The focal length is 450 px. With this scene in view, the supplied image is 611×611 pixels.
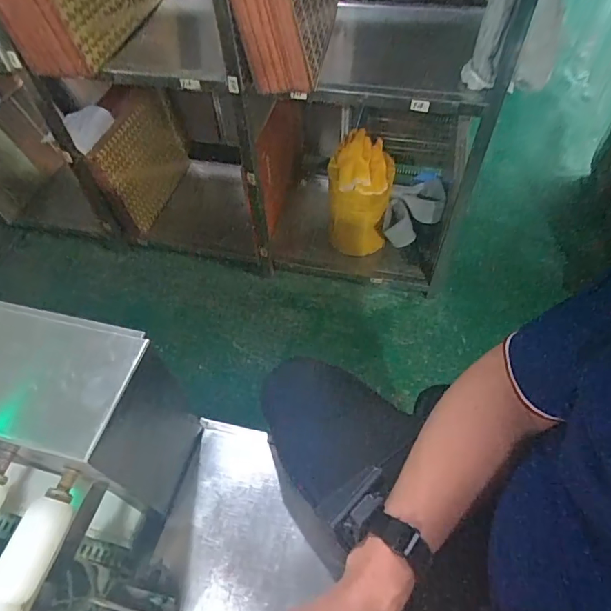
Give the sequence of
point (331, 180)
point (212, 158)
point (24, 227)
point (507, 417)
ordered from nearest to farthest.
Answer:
point (507, 417), point (331, 180), point (24, 227), point (212, 158)

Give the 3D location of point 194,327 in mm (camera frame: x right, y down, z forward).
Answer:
(-391, 76, 1574)

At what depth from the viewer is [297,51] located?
1032 millimetres

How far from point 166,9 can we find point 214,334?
100.9cm

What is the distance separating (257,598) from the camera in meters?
0.579

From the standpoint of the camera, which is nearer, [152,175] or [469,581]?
[469,581]

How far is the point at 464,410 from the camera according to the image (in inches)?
16.52

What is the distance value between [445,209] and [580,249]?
531mm

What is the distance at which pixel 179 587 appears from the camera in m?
0.586

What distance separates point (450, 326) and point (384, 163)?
596 mm

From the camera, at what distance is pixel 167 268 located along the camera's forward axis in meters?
1.673

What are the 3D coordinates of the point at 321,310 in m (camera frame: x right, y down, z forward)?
(0.055, 0.018, 1.603)

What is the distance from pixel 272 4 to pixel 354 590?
3.394ft

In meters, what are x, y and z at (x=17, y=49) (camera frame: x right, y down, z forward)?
(-0.750, -0.668, 1.168)

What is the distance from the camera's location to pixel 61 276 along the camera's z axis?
5.603ft

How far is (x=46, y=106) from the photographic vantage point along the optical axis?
1.311 metres

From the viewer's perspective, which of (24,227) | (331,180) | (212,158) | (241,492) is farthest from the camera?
(212,158)

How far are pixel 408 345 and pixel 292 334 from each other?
402mm

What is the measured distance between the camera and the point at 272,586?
23.10 inches

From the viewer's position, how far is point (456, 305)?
1.584 m

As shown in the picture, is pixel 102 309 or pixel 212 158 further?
pixel 212 158

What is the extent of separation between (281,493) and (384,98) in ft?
2.952

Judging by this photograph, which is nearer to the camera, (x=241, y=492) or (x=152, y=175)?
(x=241, y=492)
